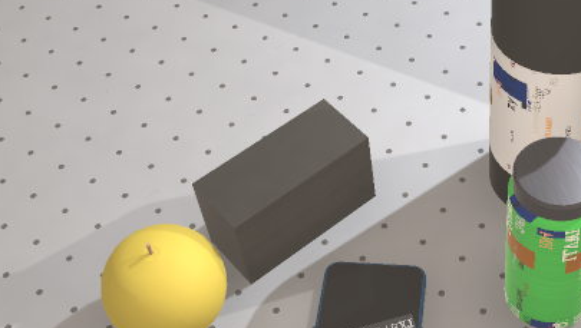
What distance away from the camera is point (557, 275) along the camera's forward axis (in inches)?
25.12

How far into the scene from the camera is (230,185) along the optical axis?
726 millimetres

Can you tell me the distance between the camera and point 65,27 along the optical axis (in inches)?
37.73

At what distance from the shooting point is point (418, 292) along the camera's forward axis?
720mm

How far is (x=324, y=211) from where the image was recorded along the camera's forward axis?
2.486 feet

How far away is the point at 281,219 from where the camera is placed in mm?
730

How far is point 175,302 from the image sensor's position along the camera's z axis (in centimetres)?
68.0

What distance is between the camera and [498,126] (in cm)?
71.3

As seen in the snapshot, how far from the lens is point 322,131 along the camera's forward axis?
0.75m
